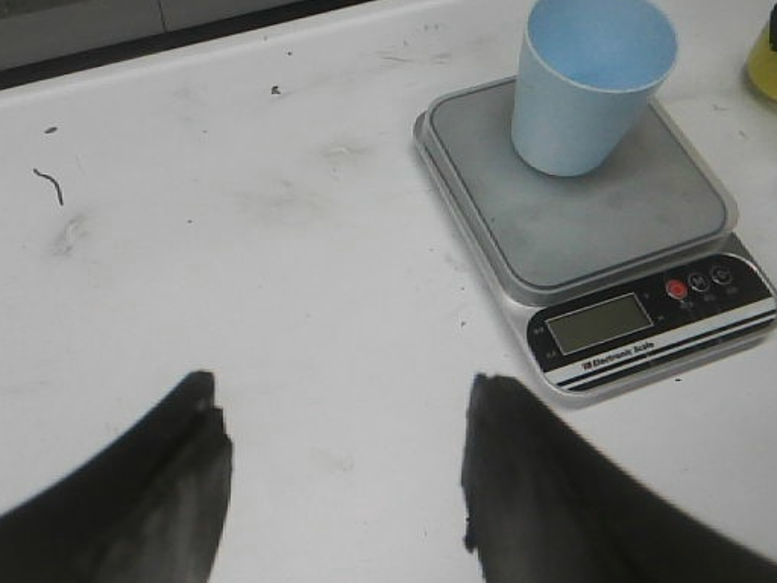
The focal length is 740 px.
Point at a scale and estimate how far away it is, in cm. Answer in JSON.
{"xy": [622, 280], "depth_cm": 40.7}
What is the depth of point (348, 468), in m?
0.374
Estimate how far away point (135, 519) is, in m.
0.079
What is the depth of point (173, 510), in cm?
9.2
